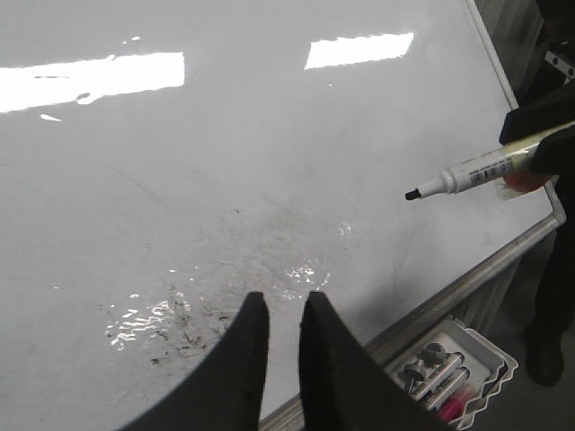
The distance from the fingertips to the whiteboard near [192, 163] is 18.5 centimetres.
